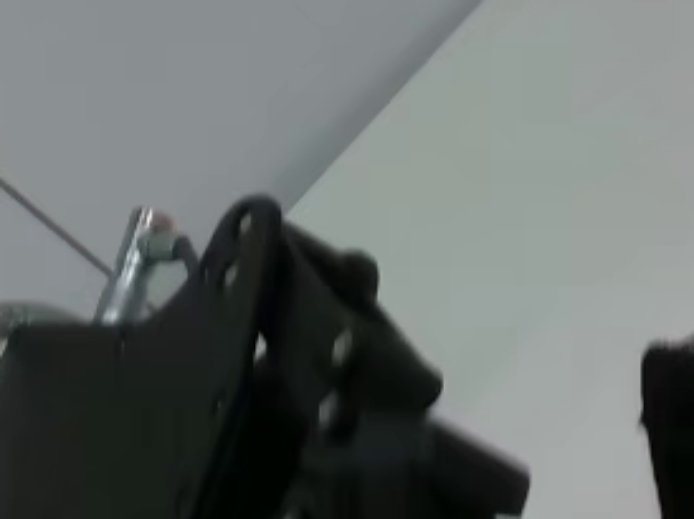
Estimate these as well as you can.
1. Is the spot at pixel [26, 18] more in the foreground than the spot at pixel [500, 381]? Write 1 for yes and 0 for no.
0
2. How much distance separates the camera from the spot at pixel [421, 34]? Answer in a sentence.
Measured from the camera, the spot at pixel [421, 34] is 80.8 centimetres away.
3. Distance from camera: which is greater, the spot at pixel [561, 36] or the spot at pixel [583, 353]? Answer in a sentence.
Between the spot at pixel [583, 353] and the spot at pixel [561, 36], the one that lies farther from the camera is the spot at pixel [561, 36].
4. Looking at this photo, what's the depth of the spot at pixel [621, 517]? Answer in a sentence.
The spot at pixel [621, 517] has a depth from the camera of 51.7 centimetres.
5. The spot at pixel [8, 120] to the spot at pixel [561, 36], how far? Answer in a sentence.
The spot at pixel [8, 120] and the spot at pixel [561, 36] sit about 26.8 centimetres from each other.
